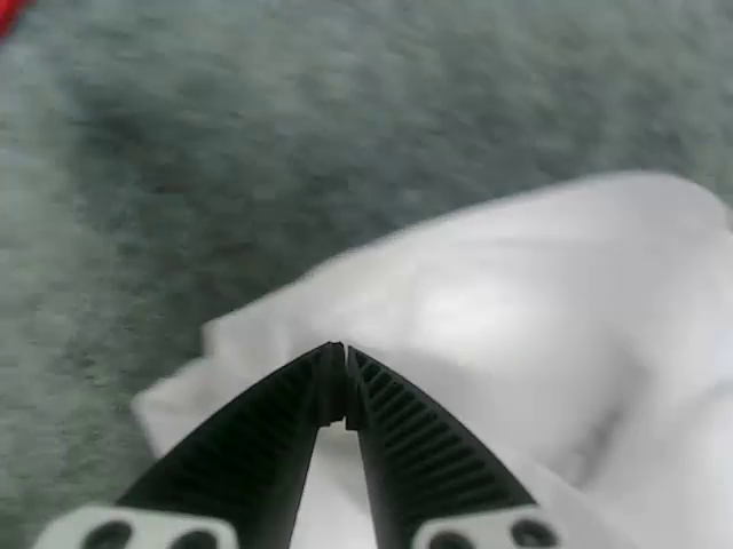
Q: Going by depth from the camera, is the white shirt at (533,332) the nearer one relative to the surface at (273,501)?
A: No
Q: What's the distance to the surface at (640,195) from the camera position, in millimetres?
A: 142
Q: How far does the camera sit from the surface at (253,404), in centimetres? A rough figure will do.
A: 11
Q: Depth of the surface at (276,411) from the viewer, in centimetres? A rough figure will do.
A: 11
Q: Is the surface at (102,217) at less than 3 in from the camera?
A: No
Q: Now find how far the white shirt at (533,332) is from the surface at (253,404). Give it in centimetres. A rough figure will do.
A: 8
